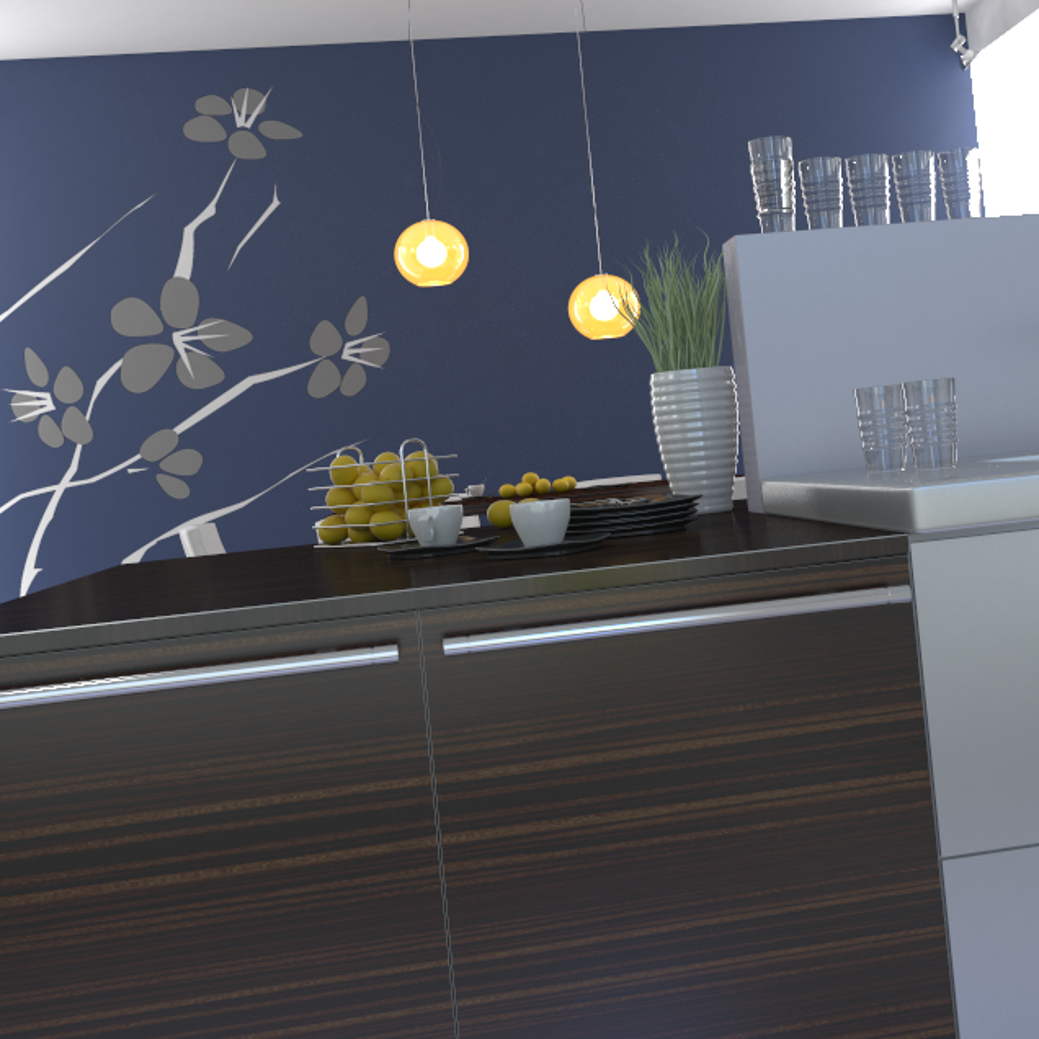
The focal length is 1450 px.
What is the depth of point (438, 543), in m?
2.05
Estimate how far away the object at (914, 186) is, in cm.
242.1
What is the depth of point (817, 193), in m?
2.36
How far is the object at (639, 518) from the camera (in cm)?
213.6
